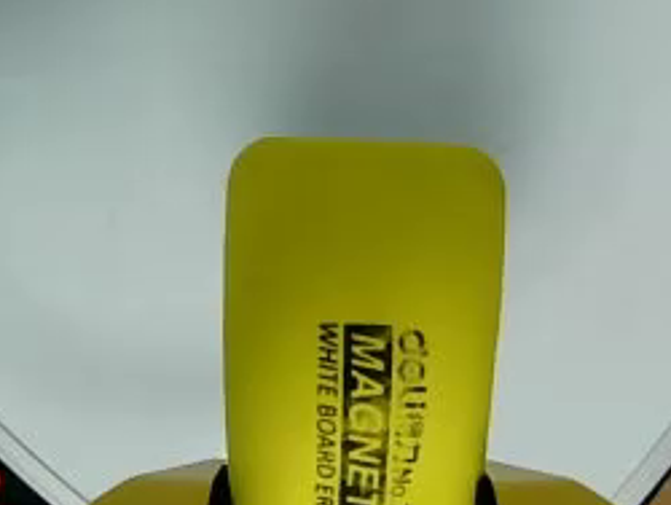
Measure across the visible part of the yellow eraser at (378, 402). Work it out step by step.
Real size ≈ 4.3 cm
Edge pixels: (226, 402), (489, 402)
Apparent size = 489 - 226 = 263 px
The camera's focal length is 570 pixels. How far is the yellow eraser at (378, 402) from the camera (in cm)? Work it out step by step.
Distance = focal length * real size / apparent size = 570 * 4.3 / 263 = 9.3 cm
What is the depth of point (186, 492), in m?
0.085
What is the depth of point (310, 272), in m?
0.087
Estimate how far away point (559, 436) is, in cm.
22.6
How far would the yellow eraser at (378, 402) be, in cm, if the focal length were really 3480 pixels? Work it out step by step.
Distance = focal length * real size / apparent size = 3480 * 4.3 / 263 = 56.9 cm
